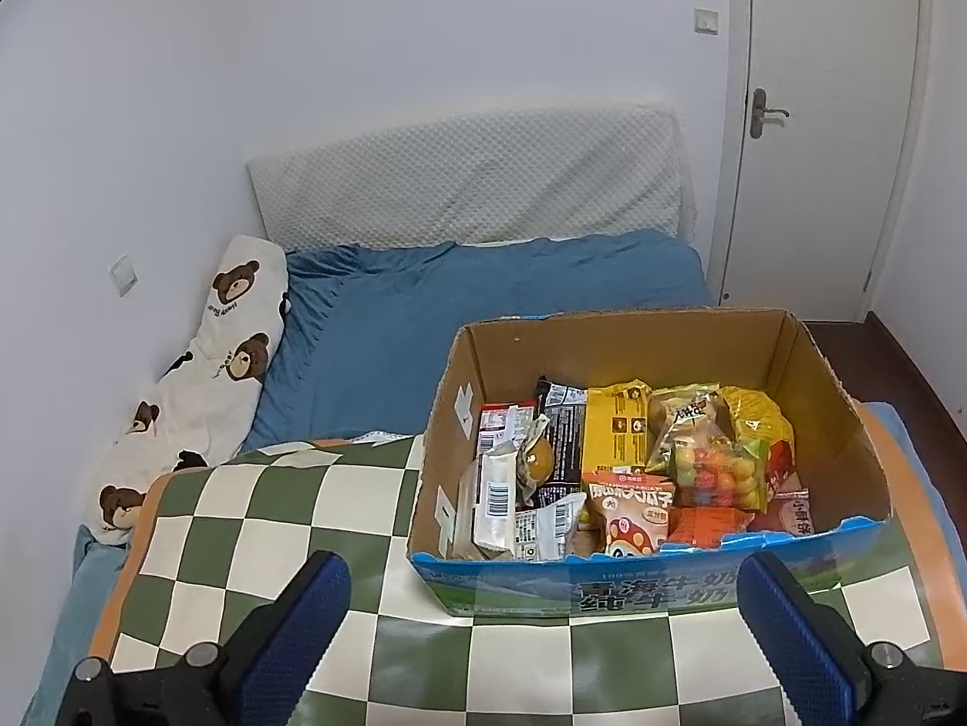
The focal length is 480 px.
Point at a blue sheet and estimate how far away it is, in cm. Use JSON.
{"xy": [372, 321], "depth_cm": 121.9}
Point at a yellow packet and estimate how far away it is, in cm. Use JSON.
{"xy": [616, 411], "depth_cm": 43.0}
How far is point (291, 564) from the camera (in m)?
0.362
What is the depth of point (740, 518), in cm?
35.0
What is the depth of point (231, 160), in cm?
114.7
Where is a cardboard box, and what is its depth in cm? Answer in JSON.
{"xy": [758, 349], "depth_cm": 44.6}
